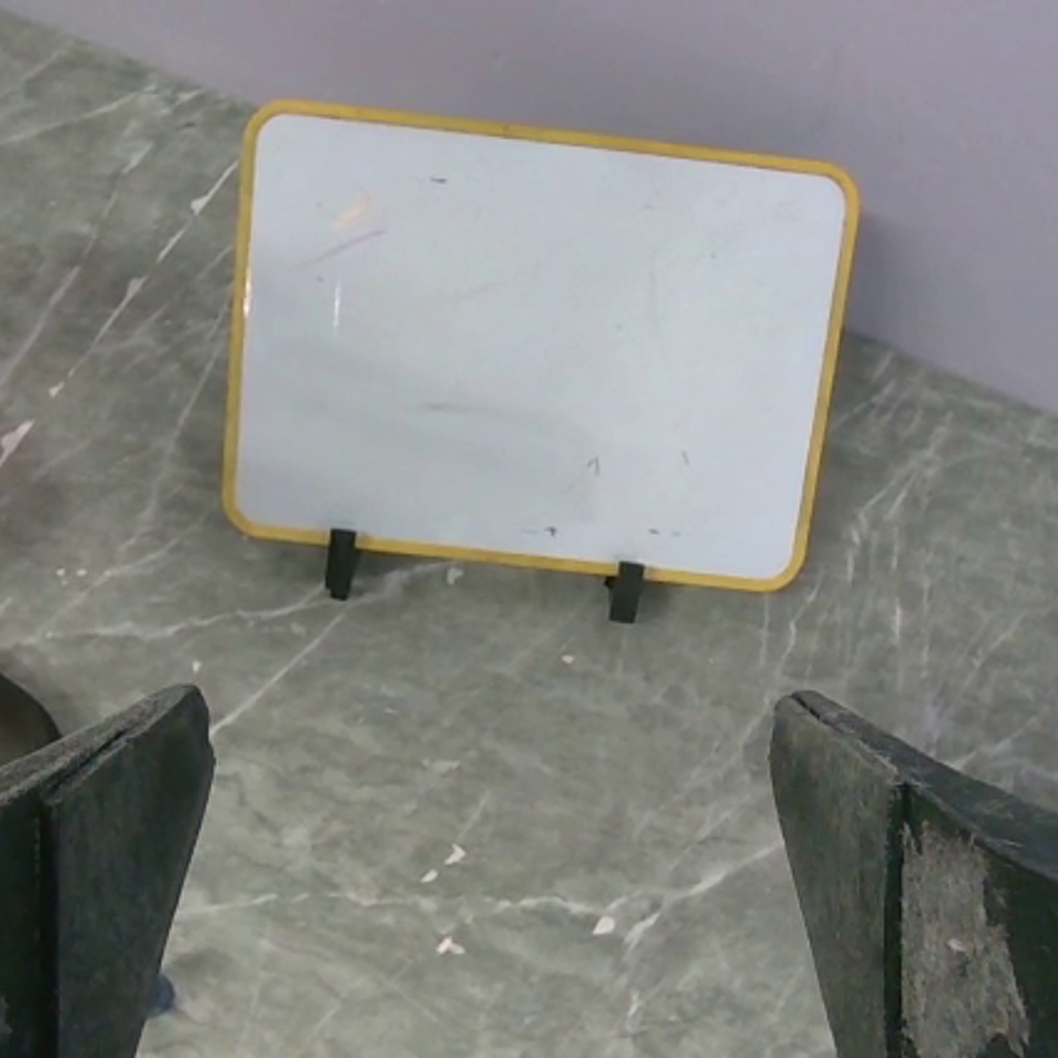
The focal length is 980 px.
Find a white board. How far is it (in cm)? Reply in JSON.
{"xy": [545, 348], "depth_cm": 48.4}
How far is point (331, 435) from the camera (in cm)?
49.1
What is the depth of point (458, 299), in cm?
48.0
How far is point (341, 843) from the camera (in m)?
0.469
